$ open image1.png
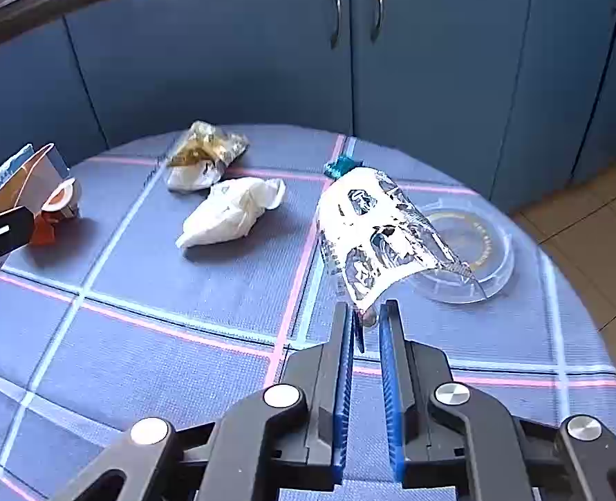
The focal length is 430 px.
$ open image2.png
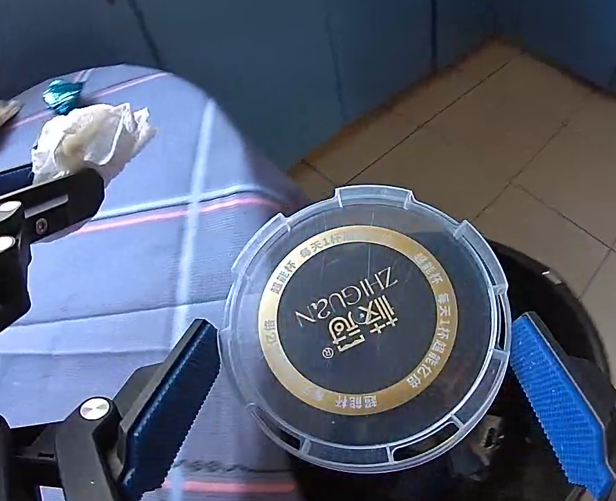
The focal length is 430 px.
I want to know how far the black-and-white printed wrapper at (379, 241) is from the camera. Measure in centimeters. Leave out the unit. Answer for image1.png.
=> 13.1
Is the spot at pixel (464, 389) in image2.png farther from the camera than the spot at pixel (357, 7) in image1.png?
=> no
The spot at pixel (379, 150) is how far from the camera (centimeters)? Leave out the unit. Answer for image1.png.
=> 37.0
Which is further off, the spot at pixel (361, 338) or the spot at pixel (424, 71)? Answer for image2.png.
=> spot at pixel (424, 71)
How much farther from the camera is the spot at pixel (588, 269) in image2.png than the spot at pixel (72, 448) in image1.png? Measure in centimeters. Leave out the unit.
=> 55.8
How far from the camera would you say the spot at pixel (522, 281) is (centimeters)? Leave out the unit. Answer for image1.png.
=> 26.4
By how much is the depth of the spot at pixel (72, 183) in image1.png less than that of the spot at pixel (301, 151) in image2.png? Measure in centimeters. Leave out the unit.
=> 70.9
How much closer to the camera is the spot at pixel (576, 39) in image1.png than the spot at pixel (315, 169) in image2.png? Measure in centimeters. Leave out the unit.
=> 36.3
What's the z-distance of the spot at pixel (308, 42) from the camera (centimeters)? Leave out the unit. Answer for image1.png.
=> 53.3
